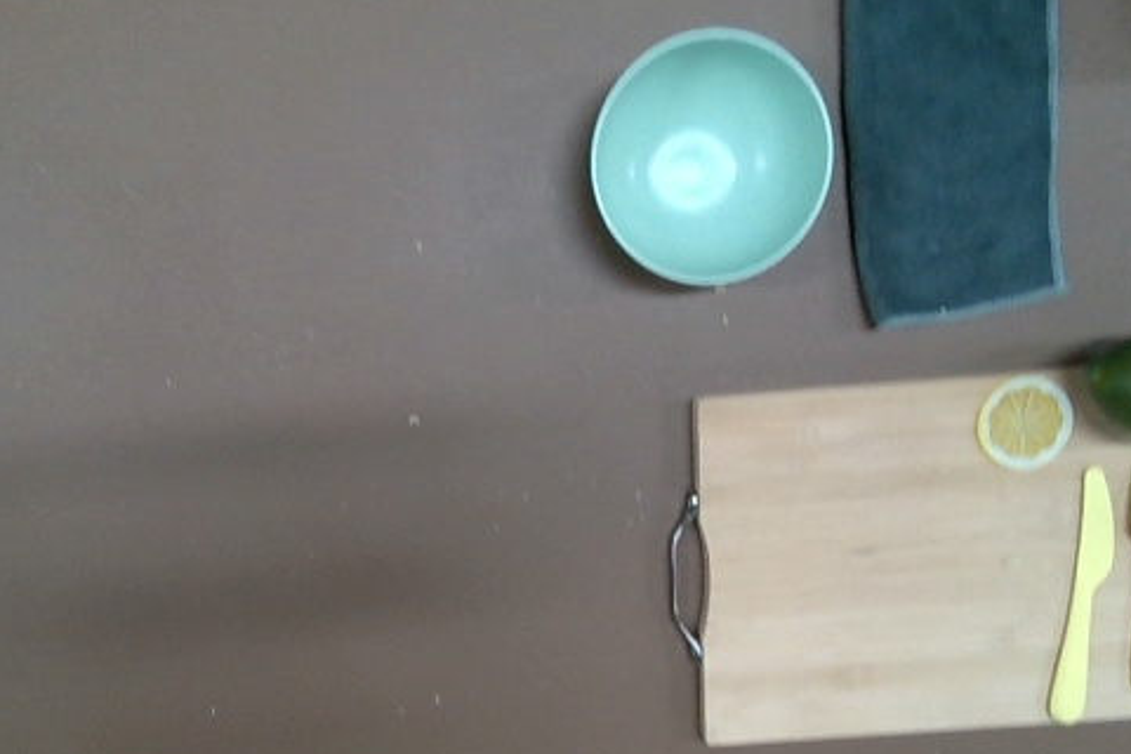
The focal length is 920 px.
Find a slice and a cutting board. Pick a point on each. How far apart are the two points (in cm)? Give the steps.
Slice: pixel (1026, 418), depth ≈ 56.7 cm
Cutting board: pixel (891, 571), depth ≈ 59.3 cm
Offset in the image plane ≈ 12.3 cm
Depth offset = 59.3 - 56.7 = 2.6 cm
Total distance = √(offset in the image plane² + depth offset²) = √(12.3² + 2.6²) = 12.6 cm
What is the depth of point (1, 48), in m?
0.54
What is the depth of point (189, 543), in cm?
60.7
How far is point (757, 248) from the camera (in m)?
0.53
